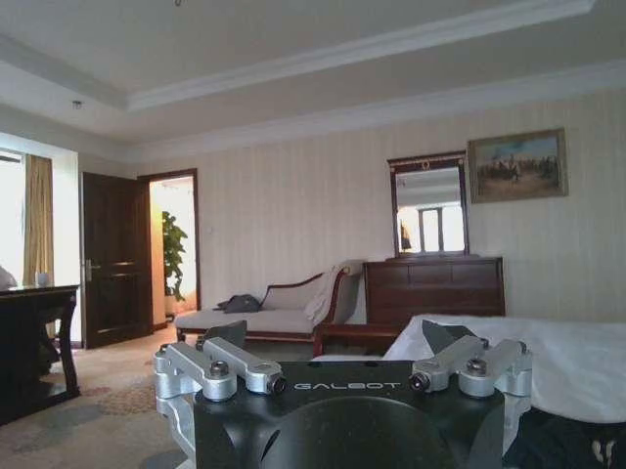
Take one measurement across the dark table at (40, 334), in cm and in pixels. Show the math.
Real span ≈ 79.8 cm
Edges: (40, 287), (40, 409)
Span in the image = 409 - 287 = 122 px
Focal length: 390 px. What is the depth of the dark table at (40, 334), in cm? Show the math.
Depth = focal length · real span / span in the image = 390 · 79.8 / 122 = 255.1 cm
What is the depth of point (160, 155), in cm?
484.0
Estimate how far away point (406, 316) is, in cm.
336.9
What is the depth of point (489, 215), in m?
3.595
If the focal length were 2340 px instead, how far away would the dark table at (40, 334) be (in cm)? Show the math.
Depth = focal length · real span / span in the image = 2340 · 79.8 / 122 = 1530.6 cm
